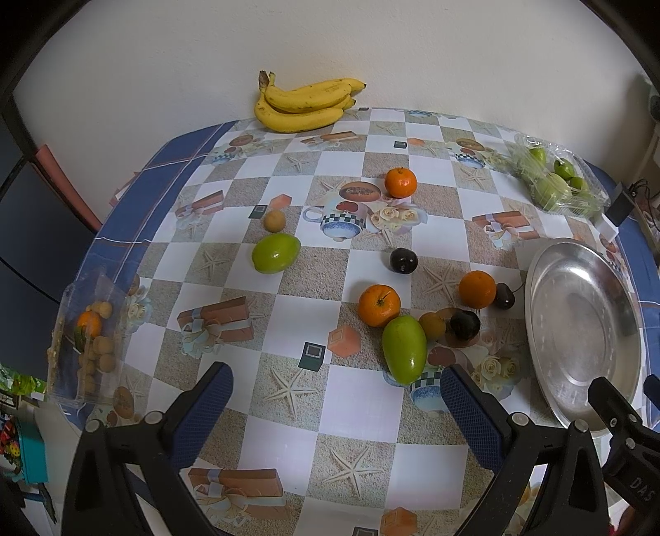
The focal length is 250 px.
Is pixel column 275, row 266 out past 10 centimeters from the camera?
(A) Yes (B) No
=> (A)
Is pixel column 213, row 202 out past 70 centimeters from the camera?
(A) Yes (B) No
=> (B)
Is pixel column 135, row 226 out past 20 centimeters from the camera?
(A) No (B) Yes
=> (B)
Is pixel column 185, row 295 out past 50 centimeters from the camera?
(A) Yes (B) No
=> (B)
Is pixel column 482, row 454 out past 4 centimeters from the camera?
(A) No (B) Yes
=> (B)
